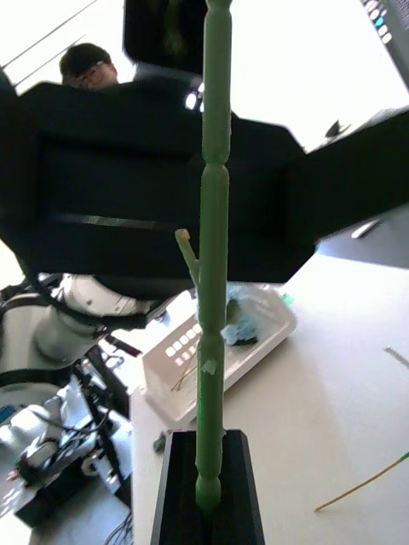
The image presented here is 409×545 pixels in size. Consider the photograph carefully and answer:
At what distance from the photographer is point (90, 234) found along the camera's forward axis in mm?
114

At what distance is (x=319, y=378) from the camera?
600 mm

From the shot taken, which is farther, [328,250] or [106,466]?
[328,250]

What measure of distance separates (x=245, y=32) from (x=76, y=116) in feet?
10.758

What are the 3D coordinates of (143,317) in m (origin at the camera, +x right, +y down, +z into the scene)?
(-0.035, 0.027, 0.209)

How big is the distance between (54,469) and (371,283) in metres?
2.475

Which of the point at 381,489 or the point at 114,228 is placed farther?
the point at 381,489

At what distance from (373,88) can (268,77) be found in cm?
97.1

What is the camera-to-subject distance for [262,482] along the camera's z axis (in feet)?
1.640

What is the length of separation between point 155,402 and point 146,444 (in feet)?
0.510

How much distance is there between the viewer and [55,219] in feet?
0.369

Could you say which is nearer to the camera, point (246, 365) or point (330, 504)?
point (330, 504)

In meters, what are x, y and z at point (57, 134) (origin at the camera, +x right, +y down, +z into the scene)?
(-0.047, -0.046, 0.110)

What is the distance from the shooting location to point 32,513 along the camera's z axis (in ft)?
7.214

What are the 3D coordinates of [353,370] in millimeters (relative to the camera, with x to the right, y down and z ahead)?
(259, 165, 564)

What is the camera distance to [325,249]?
9.229 feet

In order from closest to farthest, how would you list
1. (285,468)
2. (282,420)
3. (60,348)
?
1. (60,348)
2. (285,468)
3. (282,420)

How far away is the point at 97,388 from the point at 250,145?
3.770ft

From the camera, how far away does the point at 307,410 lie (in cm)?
55.8

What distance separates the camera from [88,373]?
1.120 m

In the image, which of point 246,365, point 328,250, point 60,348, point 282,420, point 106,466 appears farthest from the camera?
point 328,250

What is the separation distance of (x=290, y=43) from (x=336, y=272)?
95.01 inches

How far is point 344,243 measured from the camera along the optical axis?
268.9 centimetres
